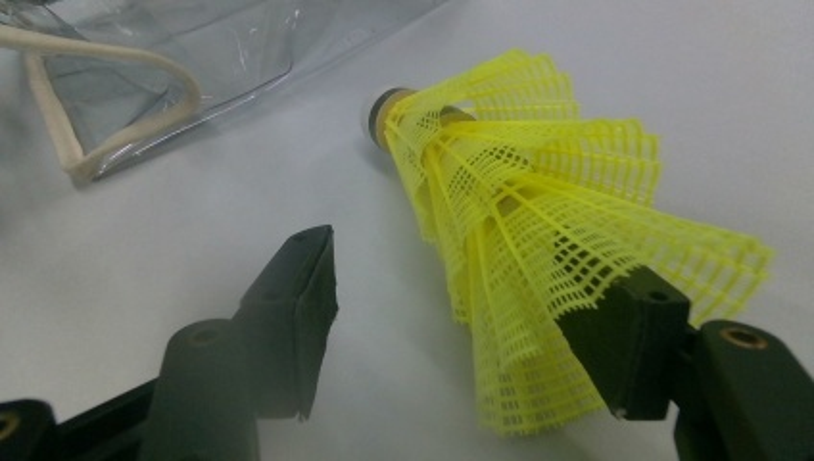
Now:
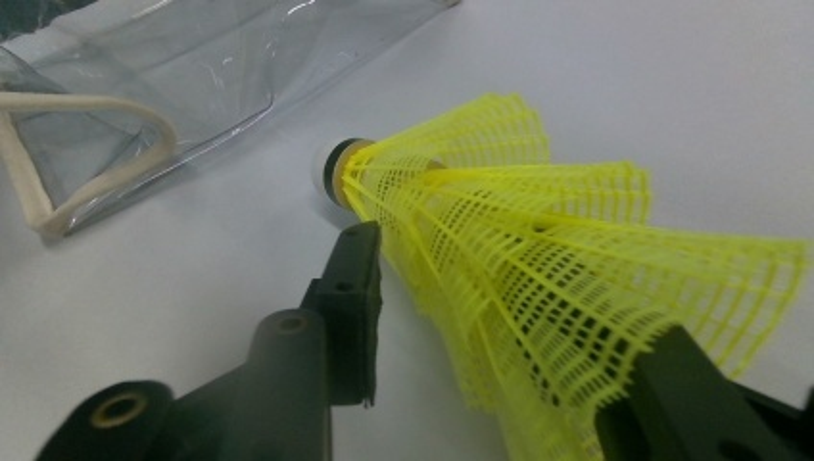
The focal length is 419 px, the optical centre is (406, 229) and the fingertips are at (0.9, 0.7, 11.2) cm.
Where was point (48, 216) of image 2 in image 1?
[80, 160]
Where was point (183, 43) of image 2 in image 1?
[216, 12]
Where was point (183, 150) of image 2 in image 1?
[203, 110]
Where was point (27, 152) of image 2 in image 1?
[62, 105]
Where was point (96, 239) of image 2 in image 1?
[122, 184]
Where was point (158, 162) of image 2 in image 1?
[181, 118]
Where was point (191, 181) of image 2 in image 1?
[210, 138]
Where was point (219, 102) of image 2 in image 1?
[242, 68]
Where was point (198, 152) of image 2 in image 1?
[217, 112]
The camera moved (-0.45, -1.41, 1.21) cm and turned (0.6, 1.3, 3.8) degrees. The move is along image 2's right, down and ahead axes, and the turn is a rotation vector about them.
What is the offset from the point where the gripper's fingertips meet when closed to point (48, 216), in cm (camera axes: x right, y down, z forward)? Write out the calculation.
Same point in image 1: (80, 160)
Lens distortion: small
With the camera's turn undone = (80, 160) rotated by (-0.6, -1.3, -3.8) degrees = (61, 186)
Shift in y = 186 - 216 = -30 px
Pixels from centre = 186 - 229 = -43 px
Depth = (focal length × move down - pixels from centre × move ahead) / shift = (419 × (-1.41) - (-43) × 1.21) / (-30) = (-590.79 - (-52.03)) / (-30) = -538.76 / (-30) = 18.0 cm
Right of the camera = (x - centre x) × depth / focal length = (48 - 406) × 18.0 / 419 = -15.4 cm
Down from the camera = (y - centre y) × depth / focal length = (216 - 229) × 18.0 / 419 = -0.6 cm
Offset = (right, down, depth) - fingertips = (-15.4, -0.6, 18.0) - (0.9, 0.7, 11.2) = (-16.3, -1.3, 6.8) cm
Between the fingers? no
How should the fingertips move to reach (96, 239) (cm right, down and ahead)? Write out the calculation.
Same point in image 1: (122, 184)
Lens distortion: small
With the camera's turn undone = (122, 184) rotated by (-0.6, -1.3, -3.8) degrees = (106, 207)
Shift in y = 207 - 239 = -32 px
Pixels from centre = 207 - 229 = -22 px
Depth = (focal length × move down - pixels from centre × move ahead) / shift = (419 × (-1.41) - (-22) × 1.21) / (-32) = (-590.79 - (-26.62)) / (-32) = -564.17 / (-32) = 17.6 cm
Right of the camera ≈ -13.2 cm
Down from the camera ≈ 0.4 cm
Offset = (right, down, depth) - fingertips = (-13.2, 0.4, 17.6) - (0.9, 0.7, 11.2) = (-14.1, -0.3, 6.4) cm
Between the fingers? no
